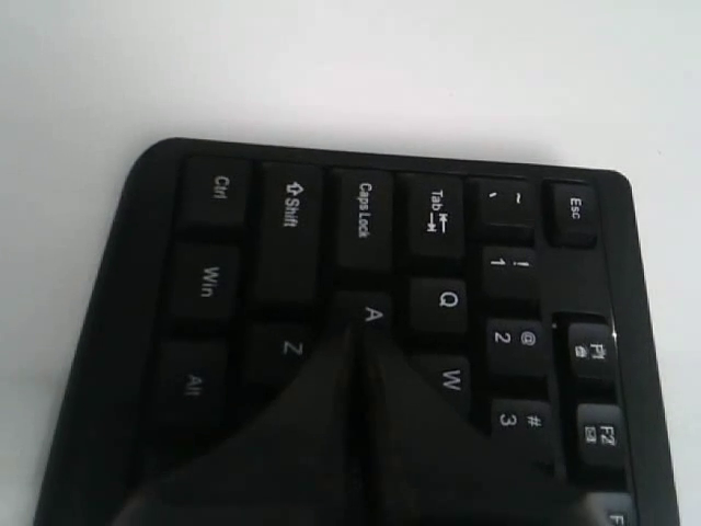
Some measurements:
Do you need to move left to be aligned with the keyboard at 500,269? nope
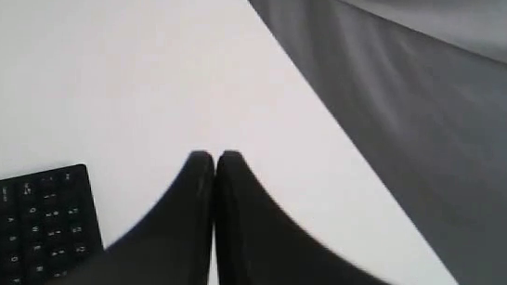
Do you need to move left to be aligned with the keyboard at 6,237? yep
